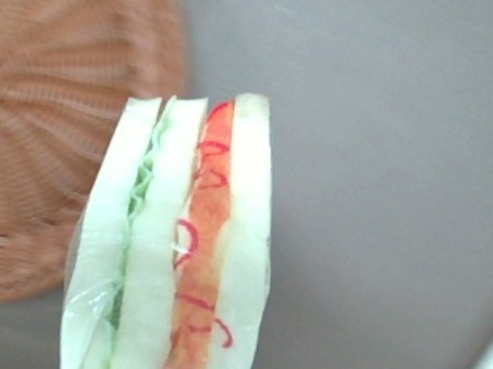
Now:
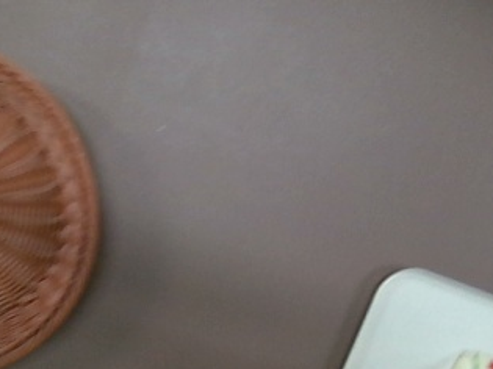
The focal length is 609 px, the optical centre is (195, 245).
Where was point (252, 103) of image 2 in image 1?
out of view
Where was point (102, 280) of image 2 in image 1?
hidden
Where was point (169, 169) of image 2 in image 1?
[284, 69]
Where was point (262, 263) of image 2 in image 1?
[387, 218]
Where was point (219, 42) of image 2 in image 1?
out of view
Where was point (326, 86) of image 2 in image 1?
out of view
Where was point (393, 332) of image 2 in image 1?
out of view
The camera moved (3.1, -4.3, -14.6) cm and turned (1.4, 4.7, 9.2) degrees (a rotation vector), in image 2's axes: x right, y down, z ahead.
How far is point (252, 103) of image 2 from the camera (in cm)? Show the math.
Same point in image 1: out of view, so can't triangulate
Depth ≈ 55.1 cm
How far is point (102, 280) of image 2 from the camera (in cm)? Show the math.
Same point in image 1: hidden, so can't triangulate
Depth ≈ 57.5 cm
